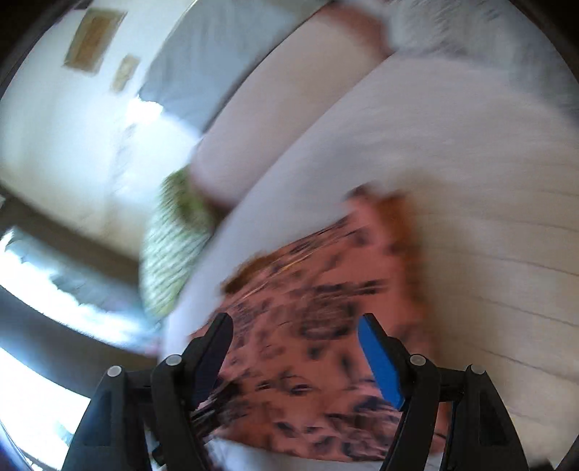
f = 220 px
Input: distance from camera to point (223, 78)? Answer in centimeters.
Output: That's 45.7 centimeters.
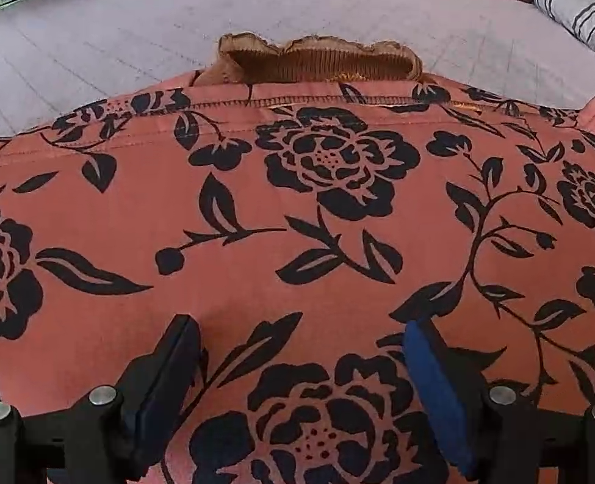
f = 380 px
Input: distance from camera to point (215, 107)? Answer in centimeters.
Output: That's 18.6 centimeters.
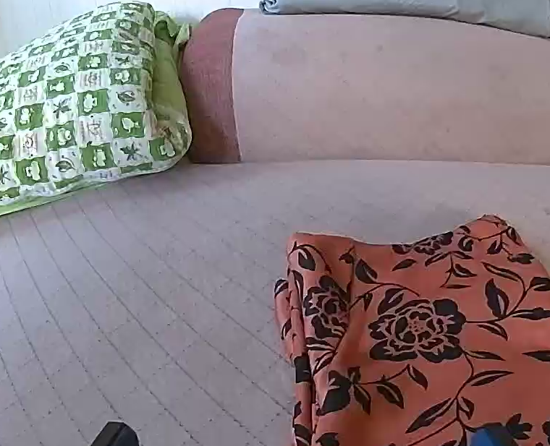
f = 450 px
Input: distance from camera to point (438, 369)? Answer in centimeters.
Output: That's 27.1 centimeters.
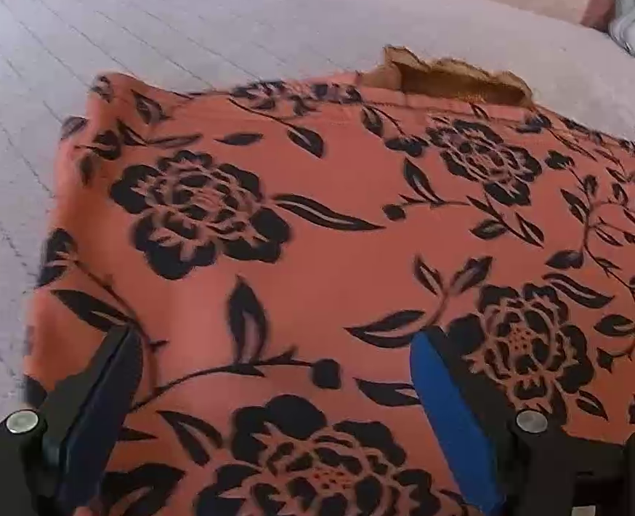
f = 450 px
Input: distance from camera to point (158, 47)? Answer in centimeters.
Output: That's 30.7 centimeters.
